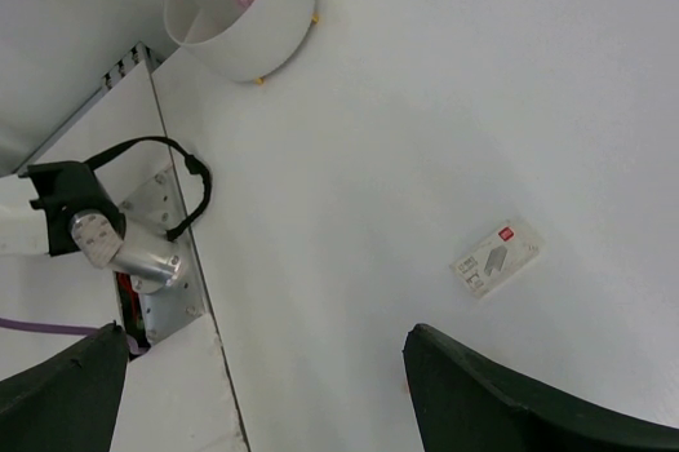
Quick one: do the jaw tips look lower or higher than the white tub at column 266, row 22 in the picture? lower
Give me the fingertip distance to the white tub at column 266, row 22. 43.8 centimeters
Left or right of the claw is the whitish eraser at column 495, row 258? right
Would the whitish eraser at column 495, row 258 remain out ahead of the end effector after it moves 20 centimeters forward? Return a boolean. false
